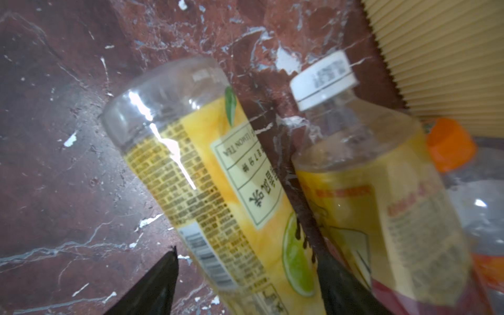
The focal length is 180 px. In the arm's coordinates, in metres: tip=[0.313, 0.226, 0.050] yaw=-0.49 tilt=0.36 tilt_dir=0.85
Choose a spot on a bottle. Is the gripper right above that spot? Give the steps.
Bottle: at (179, 129)
Going straight down, the gripper lands at: (243, 260)
Gap right in the image ~ -0.024 m
Gap up in the image ~ 0.063 m
Image right, in the arm's axes = (cos(yaw), sin(yaw)) = (cos(-0.49), sin(-0.49)) = (0.882, -0.471)
Image up, in the arm's axes = (-sin(yaw), cos(yaw)) = (0.471, 0.882)
Move = gap right * image right + gap up * image up = -0.024 * (0.882, -0.471) + 0.063 * (0.471, 0.882) = (0.009, 0.067) m
New position = tip + move = (0.313, 0.226) + (0.009, 0.067) = (0.322, 0.293) m
Length of the move = sqrt(0.009**2 + 0.067**2) = 0.068 m
Lined up (within 0.02 m)? 0.068 >= 0.02, so no
